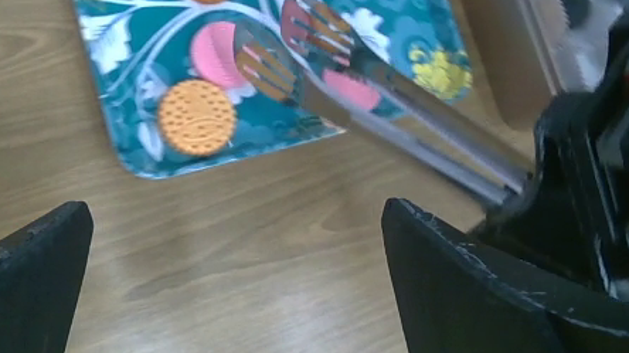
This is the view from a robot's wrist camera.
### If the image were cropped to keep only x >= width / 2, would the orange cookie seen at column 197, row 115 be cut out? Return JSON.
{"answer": "yes"}

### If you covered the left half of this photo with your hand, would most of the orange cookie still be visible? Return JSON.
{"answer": "no"}

